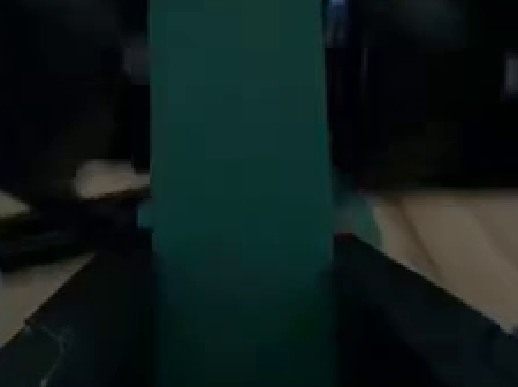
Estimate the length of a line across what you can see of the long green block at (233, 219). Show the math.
Real span ≈ 2.3 cm
Edges: (151, 221), (336, 218)
Span in the image = √((336 - 151)² + (221 - 218)²) = 185 px
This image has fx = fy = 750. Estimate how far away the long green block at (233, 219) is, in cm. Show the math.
Distance from the camera = focal length × real span / span in the image = 750 × 2.3 / 185 = 9.3 cm
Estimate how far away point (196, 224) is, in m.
0.096
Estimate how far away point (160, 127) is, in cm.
9.7
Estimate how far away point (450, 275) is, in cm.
58.6
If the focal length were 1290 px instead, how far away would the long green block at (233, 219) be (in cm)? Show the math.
Distance from the camera = focal length × real span / span in the image = 1290 × 2.3 / 185 = 16.0 cm
